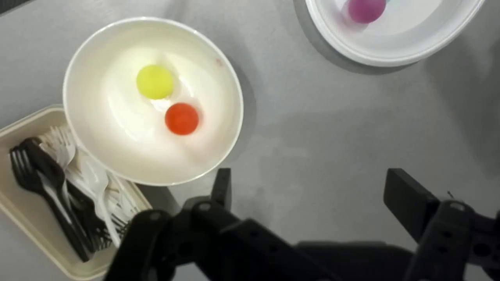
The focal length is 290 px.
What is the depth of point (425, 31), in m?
0.350
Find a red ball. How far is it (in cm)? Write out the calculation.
Position in the image: (181, 119)
Endpoints: (165, 119), (199, 119)
Span in pixels = 199 - 165 = 34 px
True span: about 4.0 cm
Distance = focal length * true span / span in pixels = 290 * 4.0 / 34 = 34.1 cm
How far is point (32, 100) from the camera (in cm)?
34.7
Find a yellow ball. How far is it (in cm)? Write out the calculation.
Position in the image: (155, 81)
Endpoints: (136, 82), (174, 82)
Span in pixels = 174 - 136 = 38 px
True span: about 4.1 cm
Distance = focal length * true span / span in pixels = 290 * 4.1 / 38 = 31.3 cm
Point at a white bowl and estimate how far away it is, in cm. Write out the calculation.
Position in the image: (97, 156)
Endpoints: (84, 41), (222, 160)
Span in pixels = sqrt((222 - 84)^2 + (160 - 41)^2) = 182 px
True span: about 17.9 cm
Distance = focal length * true span / span in pixels = 290 * 17.9 / 182 = 28.5 cm
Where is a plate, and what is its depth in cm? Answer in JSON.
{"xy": [374, 60], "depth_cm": 34.4}
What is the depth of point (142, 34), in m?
0.292
